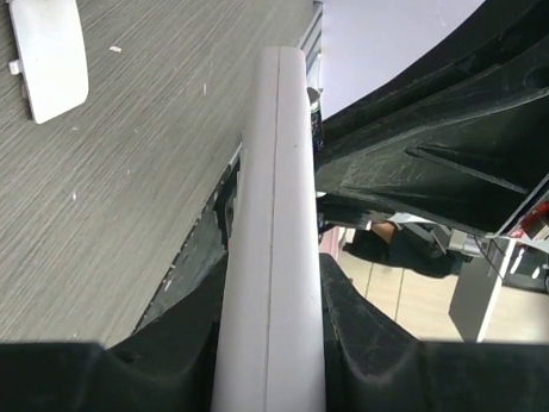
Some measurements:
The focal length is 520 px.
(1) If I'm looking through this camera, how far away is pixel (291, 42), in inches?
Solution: 23.9 inches
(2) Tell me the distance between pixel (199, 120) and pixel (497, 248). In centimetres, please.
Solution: 85.3 centimetres
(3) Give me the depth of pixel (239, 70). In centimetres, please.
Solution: 45.1 centimetres
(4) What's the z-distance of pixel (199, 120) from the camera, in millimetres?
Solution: 383 millimetres
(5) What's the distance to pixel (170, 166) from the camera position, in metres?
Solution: 0.352 metres
